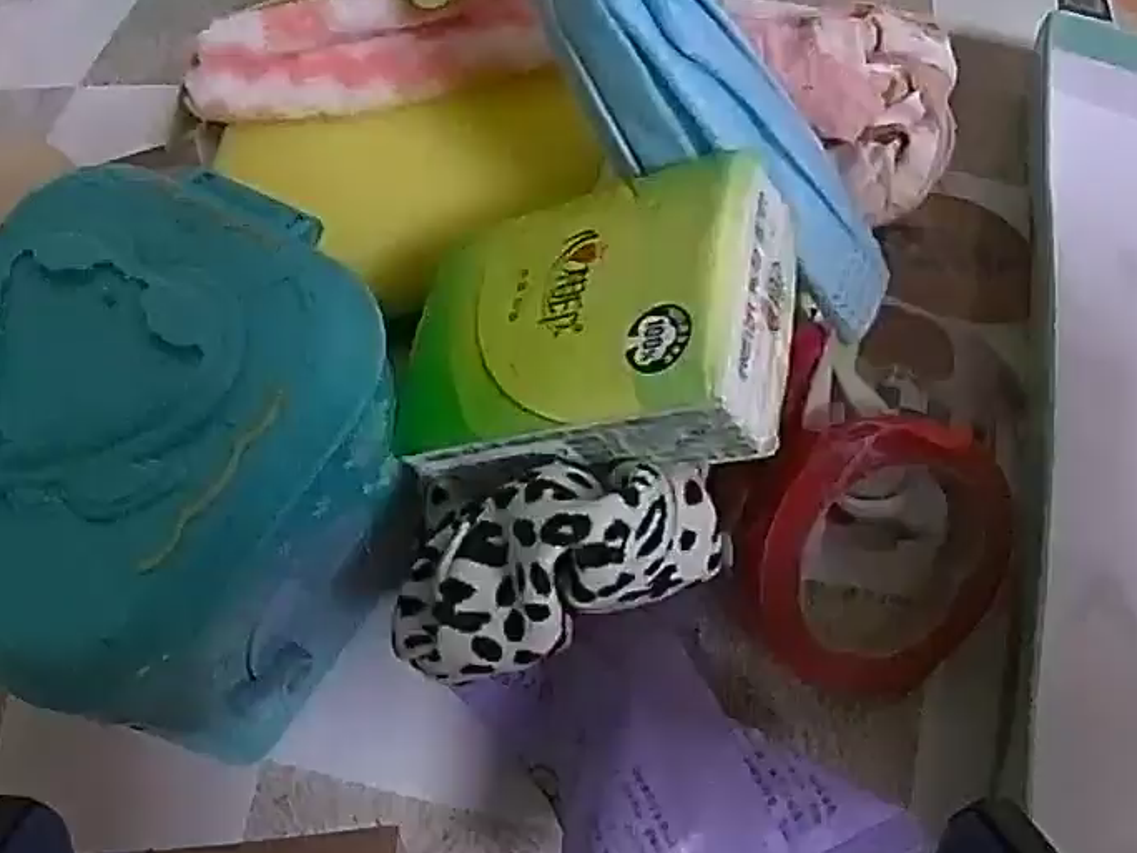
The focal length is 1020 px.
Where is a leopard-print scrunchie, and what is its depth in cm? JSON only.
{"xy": [552, 569], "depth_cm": 14.1}
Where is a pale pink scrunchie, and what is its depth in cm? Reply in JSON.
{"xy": [885, 103], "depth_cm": 23.1}
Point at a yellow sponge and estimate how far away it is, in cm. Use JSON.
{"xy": [403, 187], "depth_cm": 22.4}
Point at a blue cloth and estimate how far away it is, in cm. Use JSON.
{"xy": [669, 70], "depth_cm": 15.1}
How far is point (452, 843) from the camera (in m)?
0.197
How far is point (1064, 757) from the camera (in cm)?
18.6
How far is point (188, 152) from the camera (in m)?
0.277
